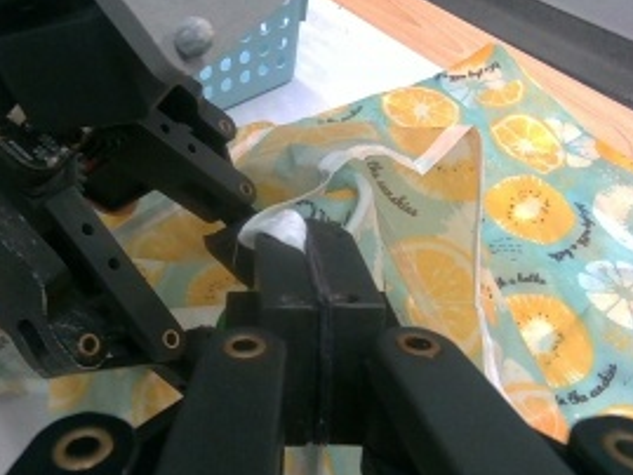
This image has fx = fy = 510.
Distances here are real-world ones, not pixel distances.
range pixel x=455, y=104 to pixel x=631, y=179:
11.2 centimeters
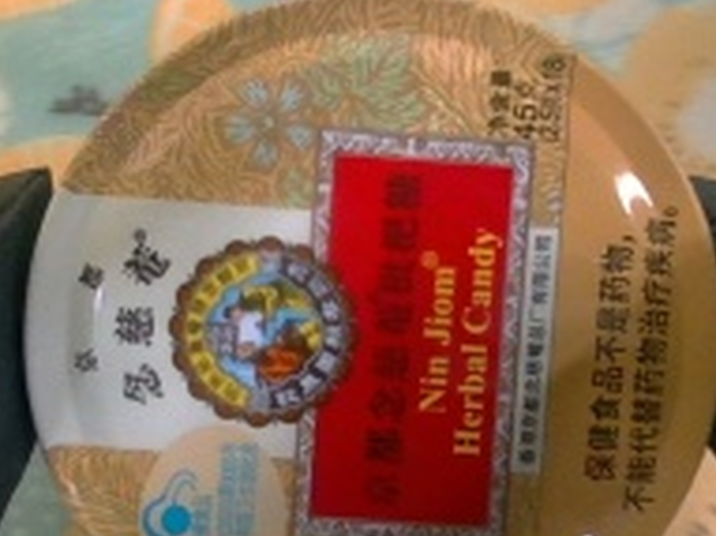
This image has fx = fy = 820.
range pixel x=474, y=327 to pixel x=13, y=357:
4.4 centimeters
